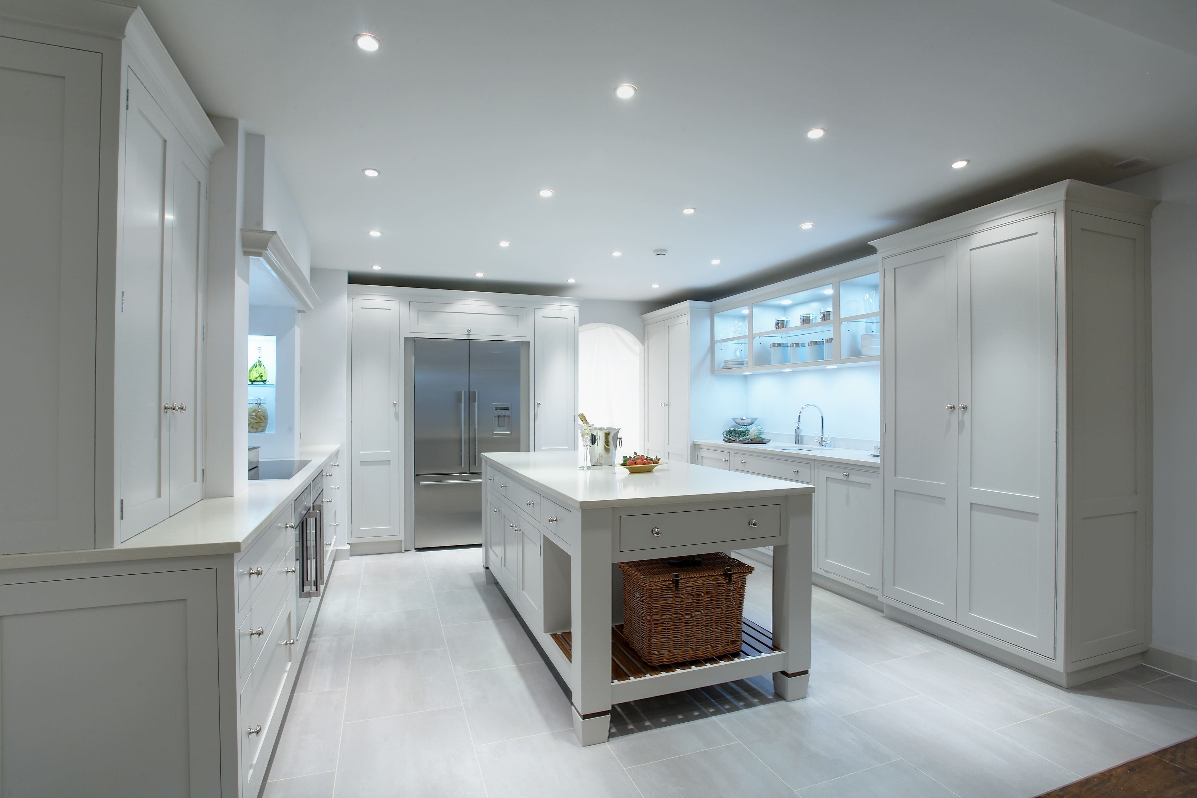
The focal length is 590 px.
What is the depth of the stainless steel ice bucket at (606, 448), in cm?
318.6
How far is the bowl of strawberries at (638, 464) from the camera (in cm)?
299.6
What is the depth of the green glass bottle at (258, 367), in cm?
386.5
